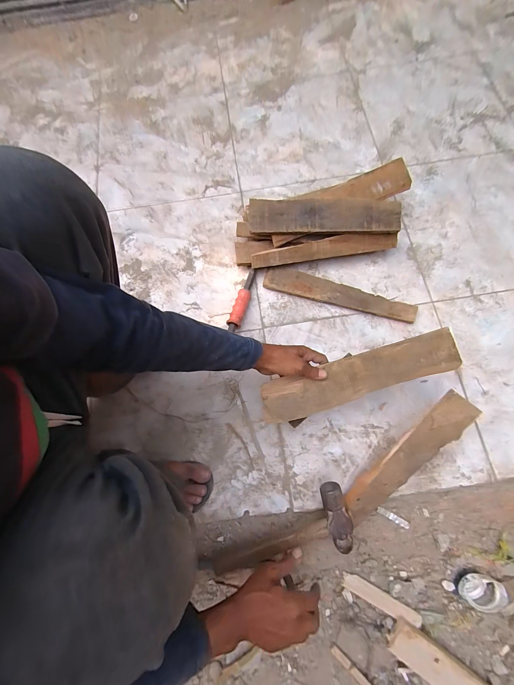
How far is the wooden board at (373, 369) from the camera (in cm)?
47.7
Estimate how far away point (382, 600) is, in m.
0.51
